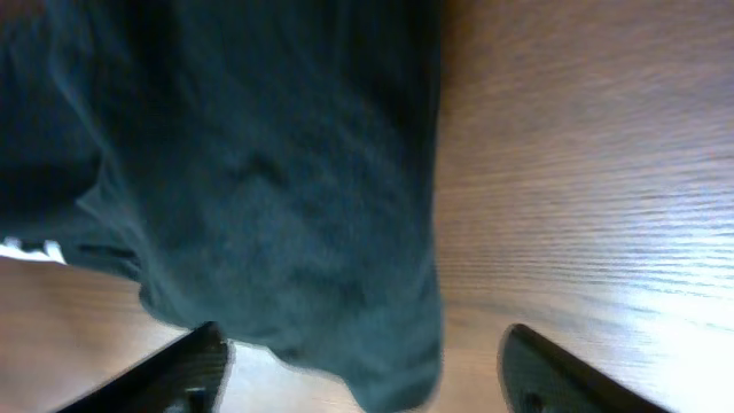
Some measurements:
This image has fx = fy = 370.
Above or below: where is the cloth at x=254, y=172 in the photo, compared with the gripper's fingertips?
Above.
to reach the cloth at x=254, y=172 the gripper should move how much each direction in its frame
Left by 46 mm / up by 19 mm / forward by 76 mm.
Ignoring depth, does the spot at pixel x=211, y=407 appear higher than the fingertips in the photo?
No.
